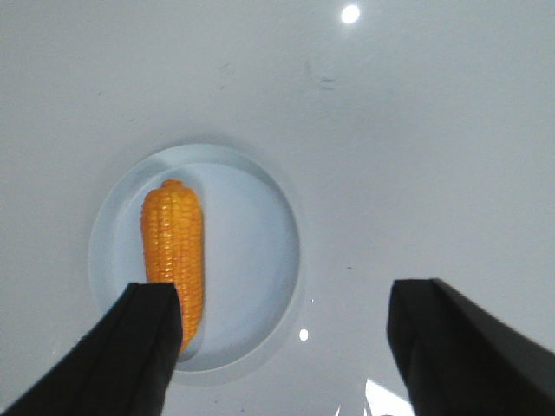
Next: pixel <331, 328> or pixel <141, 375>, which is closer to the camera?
pixel <141, 375>
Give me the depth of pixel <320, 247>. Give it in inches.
about 13.9 inches
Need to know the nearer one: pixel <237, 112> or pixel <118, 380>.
pixel <118, 380>
